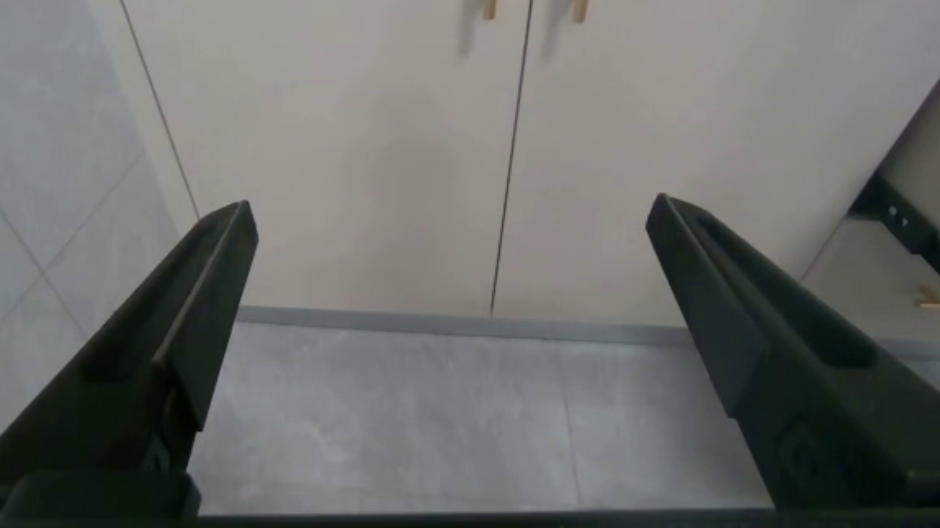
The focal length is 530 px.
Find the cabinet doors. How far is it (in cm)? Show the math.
Location: (530, 120)
Endpoints: (519, 133), (899, 133)
Apparent span = 899 - 519 = 380 px
True span ~ 42.1 cm
Distance from the camera = focal length * true span / apparent span = 530 * 42.1 / 380 = 58.7 cm
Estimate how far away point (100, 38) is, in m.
0.550
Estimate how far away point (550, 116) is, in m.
0.593
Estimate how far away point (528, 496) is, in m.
0.764
